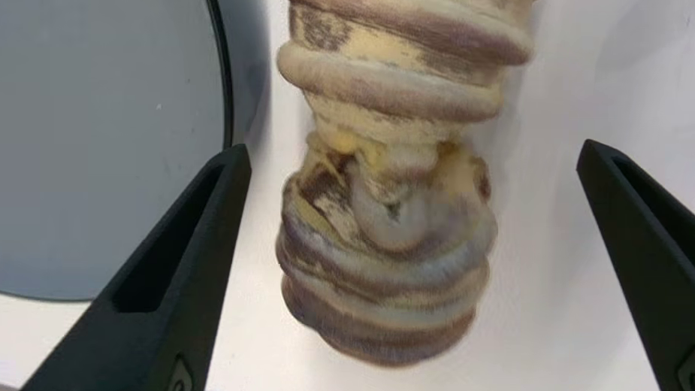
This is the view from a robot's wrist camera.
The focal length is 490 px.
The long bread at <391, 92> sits 10.0cm from the camera.
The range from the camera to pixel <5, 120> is 19.0cm.
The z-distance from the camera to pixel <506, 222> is 16.6cm.
